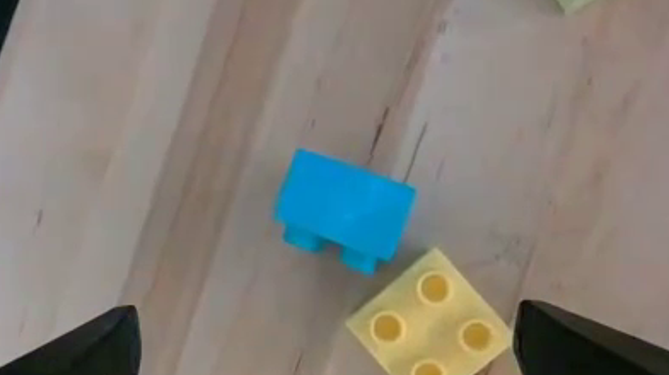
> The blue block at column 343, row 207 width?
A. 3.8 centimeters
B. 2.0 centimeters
B
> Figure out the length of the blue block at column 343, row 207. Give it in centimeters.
3.1 centimeters
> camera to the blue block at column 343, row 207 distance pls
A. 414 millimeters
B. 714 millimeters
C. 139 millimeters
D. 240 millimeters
C
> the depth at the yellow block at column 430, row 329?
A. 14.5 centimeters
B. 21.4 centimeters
A
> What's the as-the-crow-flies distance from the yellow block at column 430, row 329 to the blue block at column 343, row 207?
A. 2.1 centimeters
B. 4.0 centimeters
B
